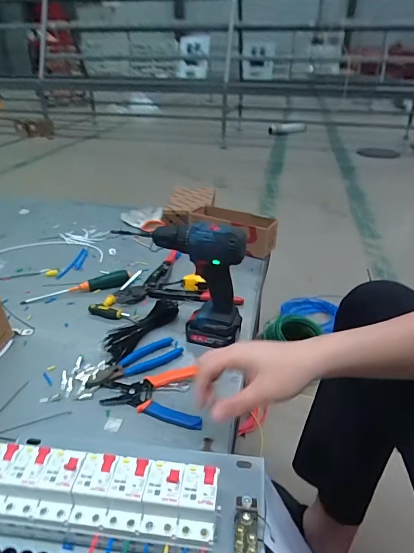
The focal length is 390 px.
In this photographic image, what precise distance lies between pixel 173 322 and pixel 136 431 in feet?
0.815

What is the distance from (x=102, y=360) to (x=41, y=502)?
27.1cm

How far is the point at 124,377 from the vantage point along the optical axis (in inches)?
24.44

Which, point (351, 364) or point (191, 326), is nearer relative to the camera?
point (351, 364)

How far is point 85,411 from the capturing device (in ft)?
1.882

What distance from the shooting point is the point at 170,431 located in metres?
0.541

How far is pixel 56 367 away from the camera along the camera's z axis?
0.653 metres

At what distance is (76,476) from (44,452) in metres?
0.049

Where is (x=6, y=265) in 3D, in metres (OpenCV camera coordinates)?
(-0.504, -0.027, 0.985)

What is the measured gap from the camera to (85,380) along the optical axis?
0.620 metres

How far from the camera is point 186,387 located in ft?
2.008

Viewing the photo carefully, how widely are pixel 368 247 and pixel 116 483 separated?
2123 mm

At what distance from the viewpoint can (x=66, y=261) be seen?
1088 millimetres

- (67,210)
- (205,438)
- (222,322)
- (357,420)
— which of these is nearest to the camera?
(205,438)

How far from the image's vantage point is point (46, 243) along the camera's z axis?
1067 millimetres

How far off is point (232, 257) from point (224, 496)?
33.2 centimetres

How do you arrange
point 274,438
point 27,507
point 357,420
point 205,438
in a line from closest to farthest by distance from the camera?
point 27,507
point 205,438
point 357,420
point 274,438

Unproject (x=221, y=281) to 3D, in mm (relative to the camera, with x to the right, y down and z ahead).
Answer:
(24, 9, 652)

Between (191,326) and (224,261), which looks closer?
(224,261)

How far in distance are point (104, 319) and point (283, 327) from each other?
0.710m

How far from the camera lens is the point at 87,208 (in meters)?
1.262

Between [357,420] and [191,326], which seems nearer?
[357,420]

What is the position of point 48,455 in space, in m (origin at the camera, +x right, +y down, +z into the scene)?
(-0.169, 0.190, 0.416)
